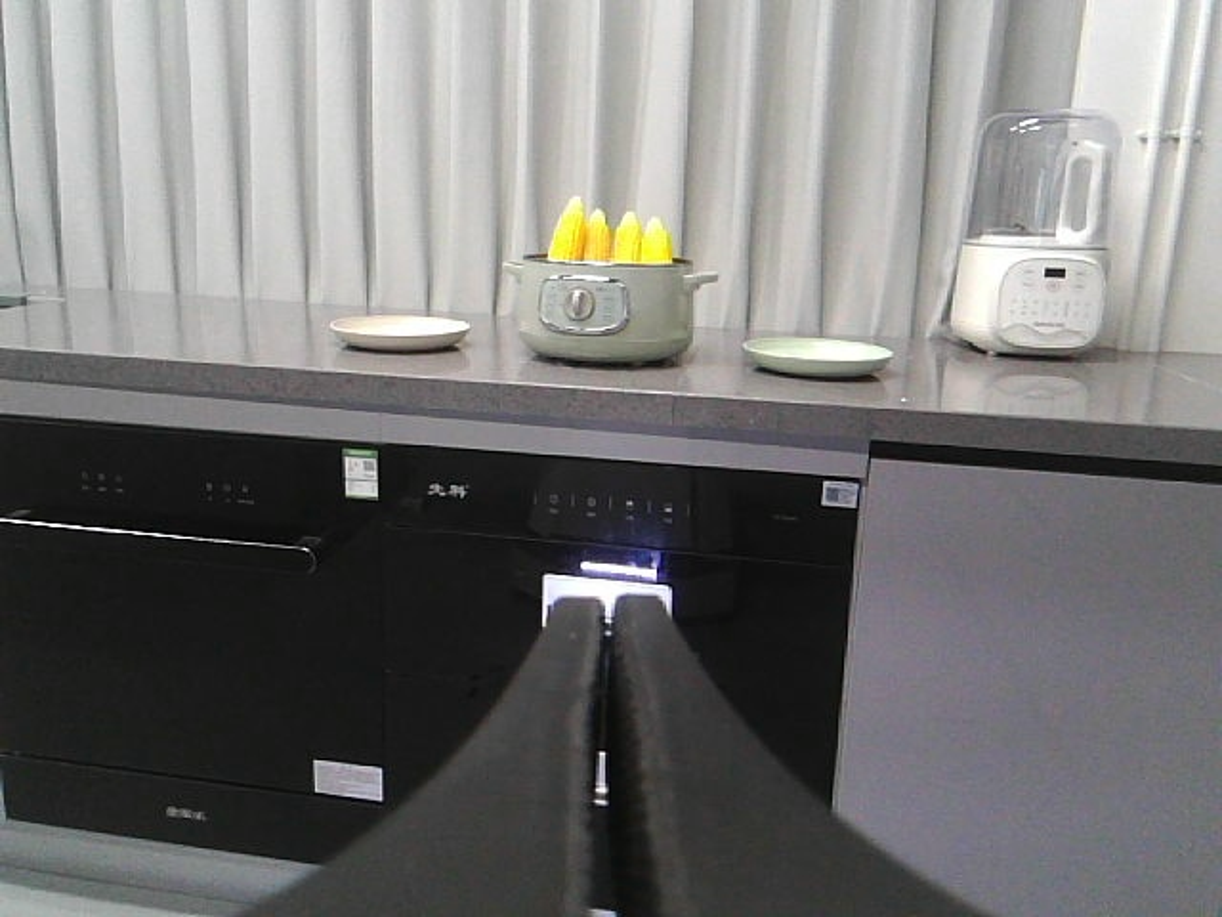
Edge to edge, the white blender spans 0.2 m.
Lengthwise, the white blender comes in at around 0.4 m.
